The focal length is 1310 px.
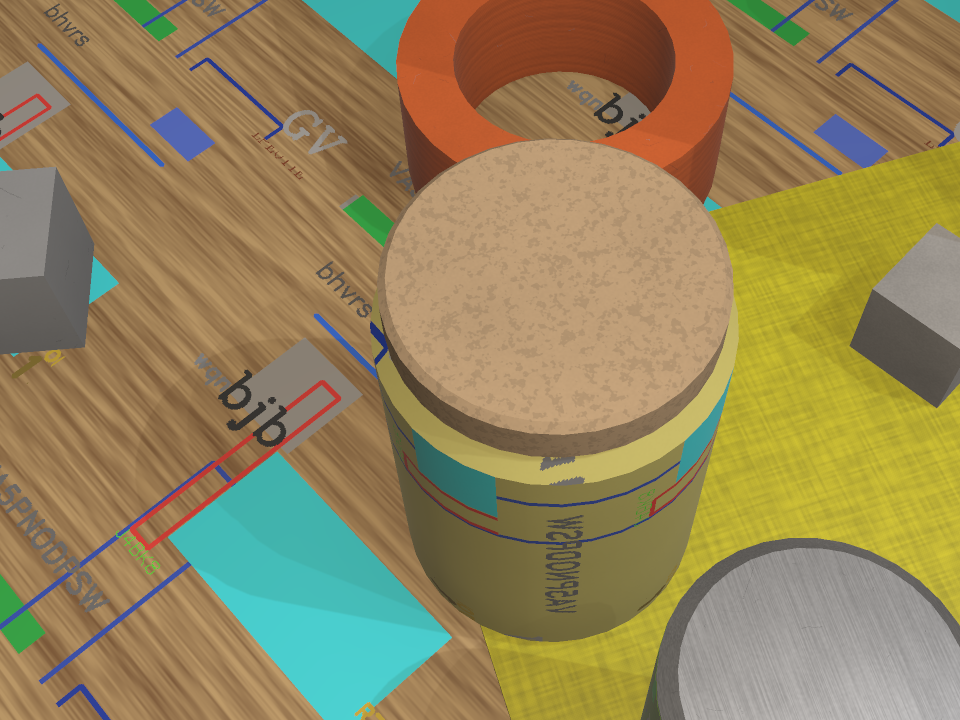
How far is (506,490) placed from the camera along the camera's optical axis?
0.981 ft

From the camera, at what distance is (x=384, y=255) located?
0.994 feet

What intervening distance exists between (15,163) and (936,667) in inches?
15.04

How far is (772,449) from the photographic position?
16.64 inches

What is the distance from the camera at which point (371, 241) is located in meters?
0.473

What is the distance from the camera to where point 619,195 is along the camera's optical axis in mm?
308

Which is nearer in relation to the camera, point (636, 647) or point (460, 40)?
point (636, 647)

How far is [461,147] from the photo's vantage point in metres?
0.429

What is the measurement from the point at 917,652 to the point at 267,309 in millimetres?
266

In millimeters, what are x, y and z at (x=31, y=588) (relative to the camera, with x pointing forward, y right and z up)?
(410, -141, -72)

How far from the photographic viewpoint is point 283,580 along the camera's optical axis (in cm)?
40.8

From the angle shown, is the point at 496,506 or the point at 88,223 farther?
the point at 88,223

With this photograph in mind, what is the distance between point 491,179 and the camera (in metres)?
0.312

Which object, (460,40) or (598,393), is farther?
(460,40)

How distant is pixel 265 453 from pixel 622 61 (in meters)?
0.199

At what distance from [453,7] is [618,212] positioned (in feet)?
0.605

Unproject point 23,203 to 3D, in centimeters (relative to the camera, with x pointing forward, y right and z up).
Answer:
(43.1, -15.1, 5.2)
